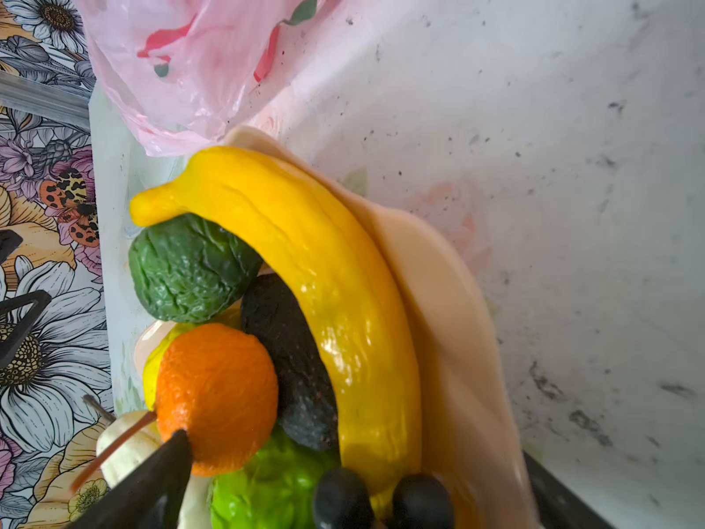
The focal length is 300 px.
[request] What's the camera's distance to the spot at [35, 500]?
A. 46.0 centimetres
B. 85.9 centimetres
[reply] A.
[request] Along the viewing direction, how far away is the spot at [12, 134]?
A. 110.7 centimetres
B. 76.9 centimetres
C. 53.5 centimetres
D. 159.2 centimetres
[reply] C.
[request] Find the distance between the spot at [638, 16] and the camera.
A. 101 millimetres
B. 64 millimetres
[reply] A.
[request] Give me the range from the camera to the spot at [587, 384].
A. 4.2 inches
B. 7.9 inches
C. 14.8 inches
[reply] A.
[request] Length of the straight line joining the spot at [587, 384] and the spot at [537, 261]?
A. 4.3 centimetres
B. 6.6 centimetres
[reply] A.
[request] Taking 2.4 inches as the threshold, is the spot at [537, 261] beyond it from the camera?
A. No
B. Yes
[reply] B.
